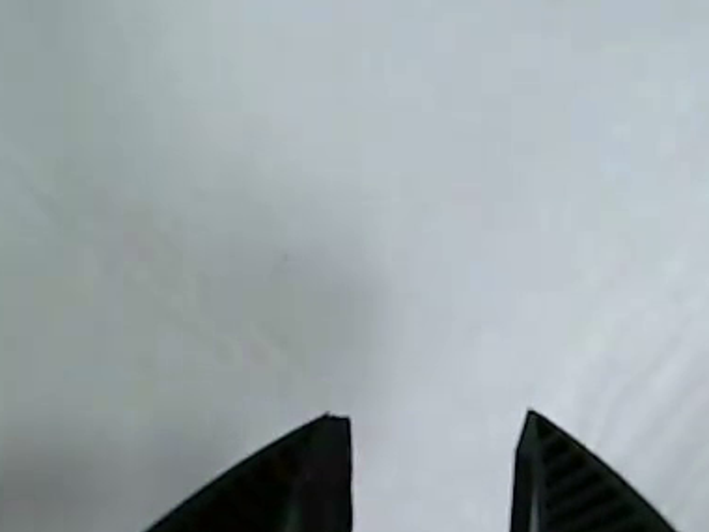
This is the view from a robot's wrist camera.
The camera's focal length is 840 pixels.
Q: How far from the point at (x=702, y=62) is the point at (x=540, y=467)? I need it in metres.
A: It comes to 0.149 m.
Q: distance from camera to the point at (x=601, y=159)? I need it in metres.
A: 0.208 m or so.
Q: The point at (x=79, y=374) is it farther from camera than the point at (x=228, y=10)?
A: no
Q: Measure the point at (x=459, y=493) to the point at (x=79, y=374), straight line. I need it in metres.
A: About 0.083 m apart.
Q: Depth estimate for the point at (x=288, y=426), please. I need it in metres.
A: Roughly 0.177 m from the viewpoint.
